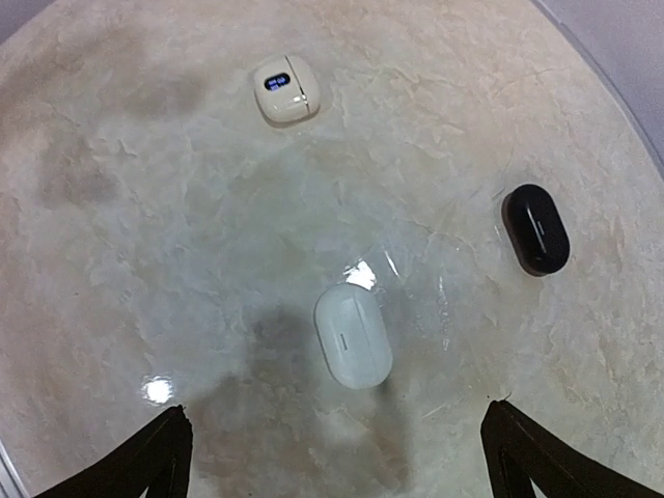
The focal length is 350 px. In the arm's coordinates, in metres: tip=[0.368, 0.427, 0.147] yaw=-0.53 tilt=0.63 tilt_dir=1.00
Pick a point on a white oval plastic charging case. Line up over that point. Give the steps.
White oval plastic charging case: at (347, 315)
Where the gripper would land: (331, 372)
Error right in the picture ≈ 0.010 m
Error up in the picture ≈ 0.035 m
Picture right, in the arm's axes = (cos(yaw), sin(yaw)) = (cos(-0.53), sin(-0.53)) = (0.863, -0.506)
Picture up, in the arm's axes = (-sin(yaw), cos(yaw)) = (0.506, 0.863)
Move = error right · picture right + error up · picture up = 0.010 · (0.863, -0.506) + 0.035 · (0.506, 0.863) = (0.026, 0.025) m
Target = tip + move = (0.368, 0.427) + (0.026, 0.025) = (0.394, 0.452) m
Distance to move = √(0.026² + 0.025²) = 0.036 m
Lined up before moving (within 0.02 m)? 0.036 ≥ 0.02, so no
